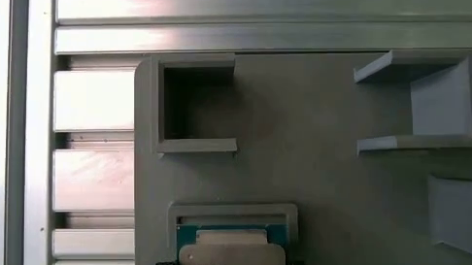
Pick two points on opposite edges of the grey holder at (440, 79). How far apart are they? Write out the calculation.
Real size ~ 3.9 cm
Opposite edges: (414, 50), (419, 148)
Size in the image = sqrt((419 - 414)**2 + (148 - 50)**2) = 98 px
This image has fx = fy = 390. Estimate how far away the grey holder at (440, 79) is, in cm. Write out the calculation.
Depth = focal length * real size / size in the image = 390 * 3.9 / 98 = 15.5 cm
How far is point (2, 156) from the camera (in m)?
0.193
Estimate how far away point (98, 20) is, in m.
0.199
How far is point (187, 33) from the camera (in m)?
0.197
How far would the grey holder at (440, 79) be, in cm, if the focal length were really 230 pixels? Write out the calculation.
Depth = focal length * real size / size in the image = 230 * 3.9 / 98 = 9.2 cm
